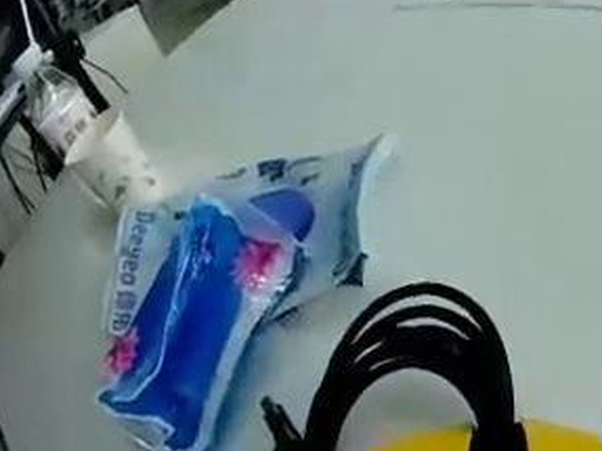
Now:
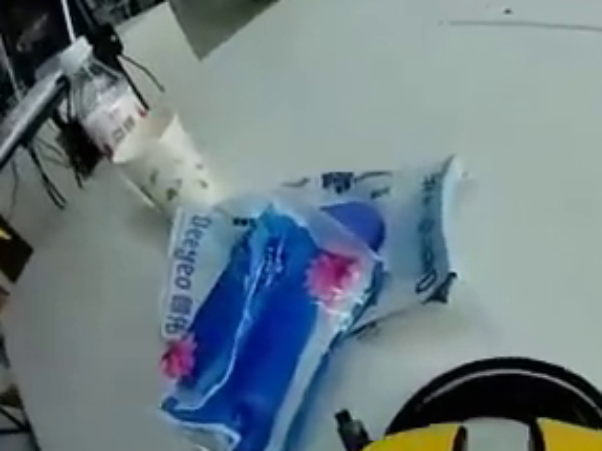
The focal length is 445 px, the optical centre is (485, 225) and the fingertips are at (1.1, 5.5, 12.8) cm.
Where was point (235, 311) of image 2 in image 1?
[166, 303]
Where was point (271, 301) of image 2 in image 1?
[198, 290]
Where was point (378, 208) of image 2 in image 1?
[308, 194]
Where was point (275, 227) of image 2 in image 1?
[200, 218]
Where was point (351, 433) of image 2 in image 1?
[275, 419]
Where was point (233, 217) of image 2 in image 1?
[175, 211]
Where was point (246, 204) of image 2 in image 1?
[185, 198]
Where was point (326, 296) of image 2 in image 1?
[250, 284]
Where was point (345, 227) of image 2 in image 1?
[268, 215]
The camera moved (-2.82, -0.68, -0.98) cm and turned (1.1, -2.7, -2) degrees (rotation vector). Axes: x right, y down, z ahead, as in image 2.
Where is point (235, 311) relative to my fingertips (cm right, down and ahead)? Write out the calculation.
In image 1: (166, 303)
Lens distortion: too large to triangulate
Depth: about 19.7 cm
Right of the camera: about -12.6 cm
Down from the camera: about 4.3 cm
From the fingertips = (right, down, depth) - fingertips = (-12.6, 4.3, 19.7) - (1.1, 5.5, 12.8) = (-13.7, -1.2, 6.9) cm
Is that point where the fingertips would close? no
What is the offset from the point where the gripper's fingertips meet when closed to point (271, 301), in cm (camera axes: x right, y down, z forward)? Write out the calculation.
In image 1: (198, 290)
Lens distortion: too large to triangulate
Depth: about 20.1 cm
Right of the camera: about -10.6 cm
Down from the camera: about 3.7 cm
From the fingertips = (right, down, depth) - fingertips = (-10.6, 3.7, 20.1) - (1.1, 5.5, 12.8) = (-11.7, -1.8, 7.3) cm
Is that point where the fingertips would close? no
